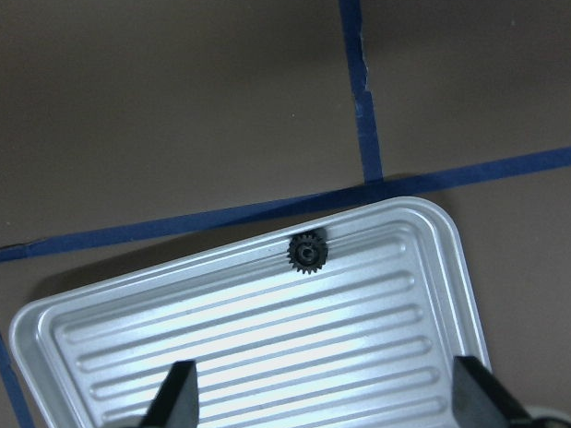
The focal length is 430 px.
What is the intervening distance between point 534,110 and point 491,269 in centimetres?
7.8

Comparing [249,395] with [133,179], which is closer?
[133,179]

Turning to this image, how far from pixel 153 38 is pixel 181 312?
13.9cm

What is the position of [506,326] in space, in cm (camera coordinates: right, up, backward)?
(11.4, -5.8, -21.8)

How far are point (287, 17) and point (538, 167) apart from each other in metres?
0.14

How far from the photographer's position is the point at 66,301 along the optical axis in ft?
0.77

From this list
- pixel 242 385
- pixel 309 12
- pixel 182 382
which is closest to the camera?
pixel 182 382

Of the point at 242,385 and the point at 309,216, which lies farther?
the point at 242,385

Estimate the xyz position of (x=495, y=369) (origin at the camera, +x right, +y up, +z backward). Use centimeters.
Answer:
(11.1, -8.2, -22.5)

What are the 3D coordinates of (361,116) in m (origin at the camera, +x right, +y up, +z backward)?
(0.036, 0.046, -0.204)

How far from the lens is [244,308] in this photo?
0.750ft

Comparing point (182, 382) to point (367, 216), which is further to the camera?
point (367, 216)

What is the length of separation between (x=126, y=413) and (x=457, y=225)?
0.21m

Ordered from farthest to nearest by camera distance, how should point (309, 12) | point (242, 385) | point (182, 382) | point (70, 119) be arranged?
point (242, 385) → point (70, 119) → point (309, 12) → point (182, 382)

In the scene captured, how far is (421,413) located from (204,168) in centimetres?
17.5

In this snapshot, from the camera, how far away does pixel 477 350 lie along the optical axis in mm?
217

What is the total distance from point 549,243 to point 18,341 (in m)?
0.28

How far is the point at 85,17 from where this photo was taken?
205 mm

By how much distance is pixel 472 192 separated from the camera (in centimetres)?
20.6

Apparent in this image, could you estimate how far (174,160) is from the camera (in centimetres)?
21.4

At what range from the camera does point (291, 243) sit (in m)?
0.22

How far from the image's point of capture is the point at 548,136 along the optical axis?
0.20 metres

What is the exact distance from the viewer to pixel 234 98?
205 mm
